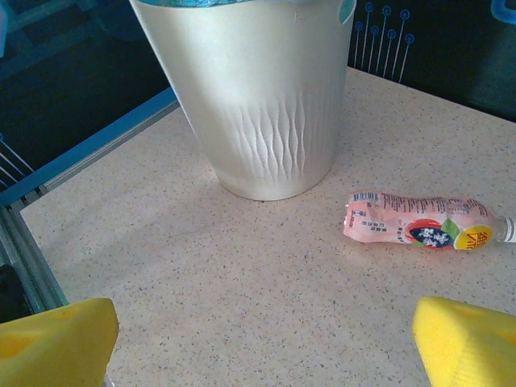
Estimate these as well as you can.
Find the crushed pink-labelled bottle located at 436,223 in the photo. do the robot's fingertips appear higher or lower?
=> lower
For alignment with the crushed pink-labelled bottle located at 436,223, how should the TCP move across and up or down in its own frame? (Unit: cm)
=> 20.9cm right and 12.2cm down
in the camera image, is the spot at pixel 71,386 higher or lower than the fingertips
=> lower
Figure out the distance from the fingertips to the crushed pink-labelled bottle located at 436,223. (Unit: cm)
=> 35.0cm
